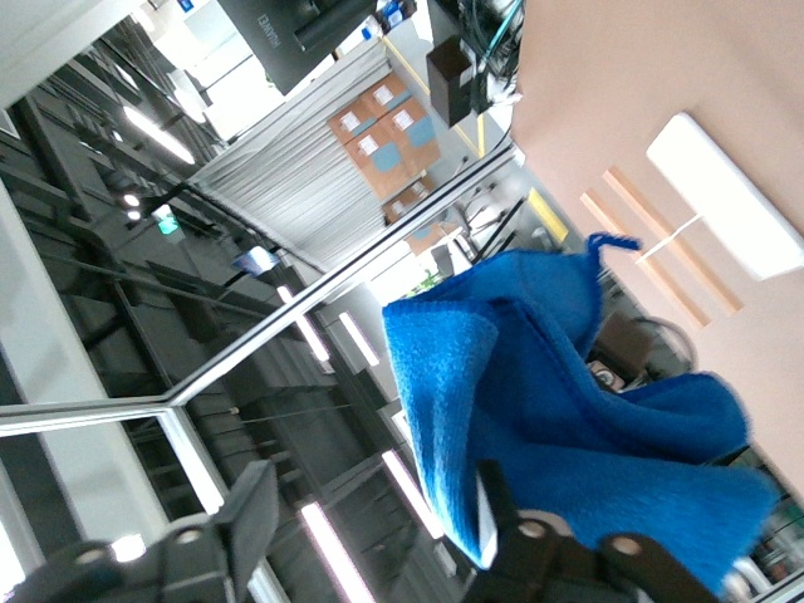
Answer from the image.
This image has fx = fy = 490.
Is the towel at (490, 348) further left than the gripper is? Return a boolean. False
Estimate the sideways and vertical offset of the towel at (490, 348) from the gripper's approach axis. Right: 1.6in and up: 1.7in
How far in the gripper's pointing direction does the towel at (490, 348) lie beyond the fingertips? About 0.3in
